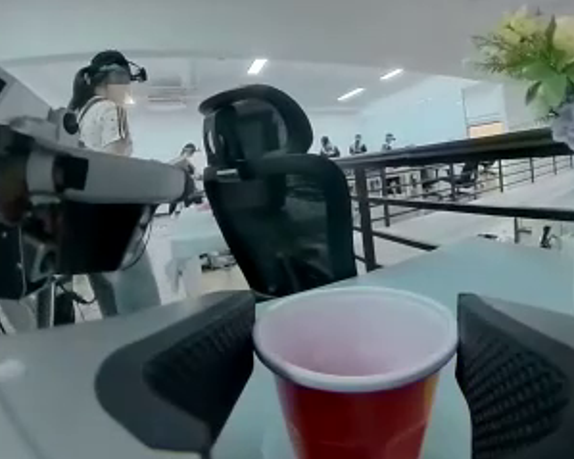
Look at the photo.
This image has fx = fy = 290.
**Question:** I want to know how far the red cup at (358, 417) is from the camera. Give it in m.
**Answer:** I'd say 0.072 m.

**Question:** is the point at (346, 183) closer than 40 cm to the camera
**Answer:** No.

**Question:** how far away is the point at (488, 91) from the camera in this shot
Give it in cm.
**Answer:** It's about 391.8 cm away.

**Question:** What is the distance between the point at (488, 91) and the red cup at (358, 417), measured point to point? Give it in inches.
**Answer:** 226.2 in or so.

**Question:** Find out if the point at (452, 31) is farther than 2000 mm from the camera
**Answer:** Yes.

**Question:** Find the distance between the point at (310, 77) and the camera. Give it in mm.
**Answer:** 4322 mm from the camera.

